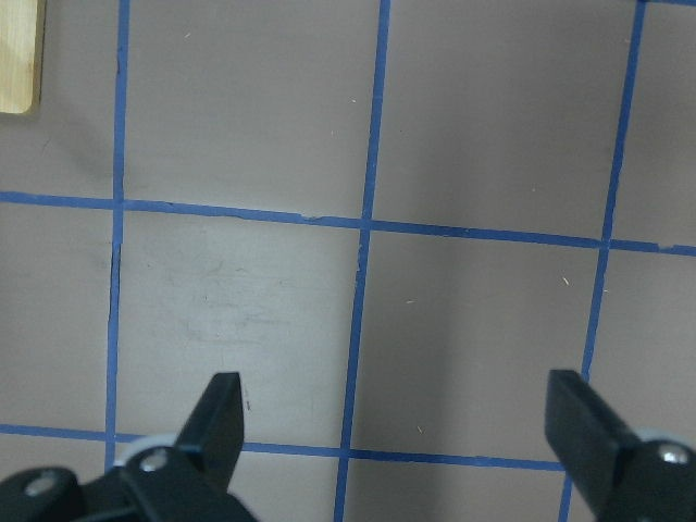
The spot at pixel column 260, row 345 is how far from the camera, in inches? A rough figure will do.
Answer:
The depth is 20 inches.
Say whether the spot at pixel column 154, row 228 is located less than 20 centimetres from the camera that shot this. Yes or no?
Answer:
No.
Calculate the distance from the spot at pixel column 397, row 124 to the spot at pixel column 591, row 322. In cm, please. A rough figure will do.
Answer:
Somewhere around 28 centimetres.
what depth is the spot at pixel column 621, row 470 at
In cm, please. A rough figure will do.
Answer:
I'd estimate 10 centimetres.
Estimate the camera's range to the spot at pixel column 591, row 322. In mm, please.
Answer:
Its depth is about 513 millimetres.
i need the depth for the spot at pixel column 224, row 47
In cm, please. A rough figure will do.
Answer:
The depth is 47 centimetres.
